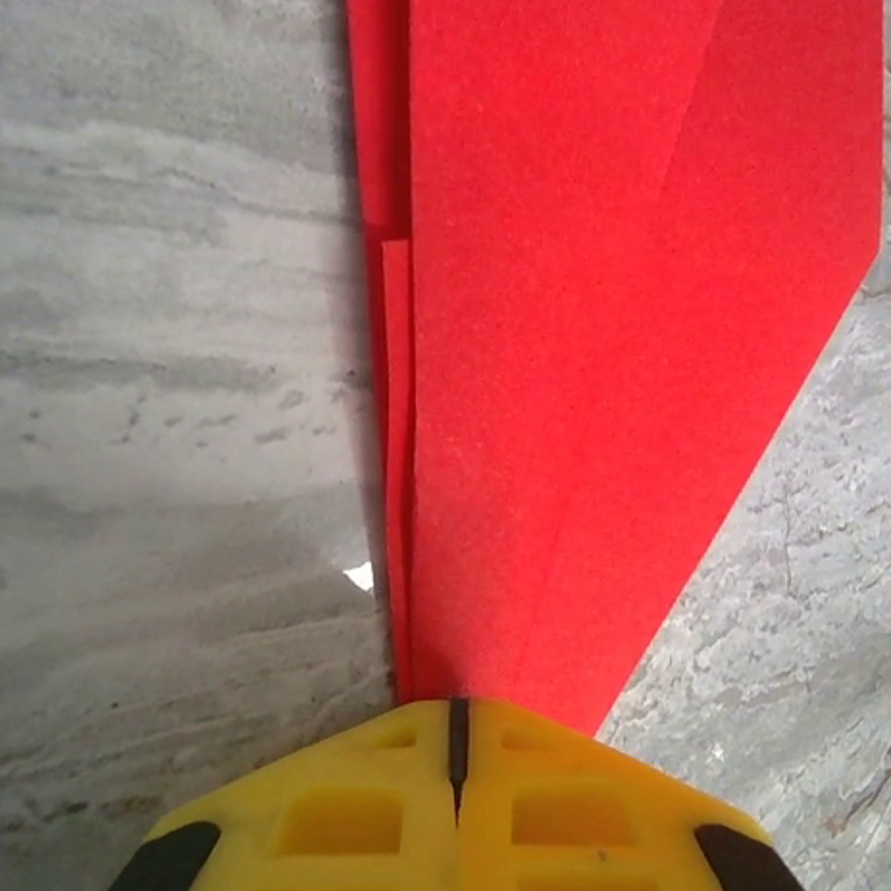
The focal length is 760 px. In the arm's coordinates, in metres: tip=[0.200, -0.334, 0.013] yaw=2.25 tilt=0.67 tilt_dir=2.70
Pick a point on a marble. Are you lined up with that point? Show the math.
Marble: pixel (99, 482)
Going straight down, the gripper lands at: (443, 738)
Offset right in the picture ≈ -0.038 m
Offset up in the picture ≈ 0.037 m
Picture right, in the arm's axes = (cos(yaw), sin(yaw)) = (cos(2.25), sin(2.25)) = (-0.628, 0.778)
Picture up, in the arm's axes = (-sin(yaw), cos(yaw)) = (-0.778, -0.628)
Move = offset right * picture right + offset up * picture up = -0.038 * (-0.628, 0.778) + 0.037 * (-0.778, -0.628) = (-0.005, -0.053) m
Goal = tip + move = (0.200, -0.334) + (-0.005, -0.053) = (0.195, -0.387) m
Length of the move = sqrt((-0.005)^2 + (-0.053)^2) = 0.053 m
Lined up (within 0.02 m)? 0.053 >= 0.02, so no
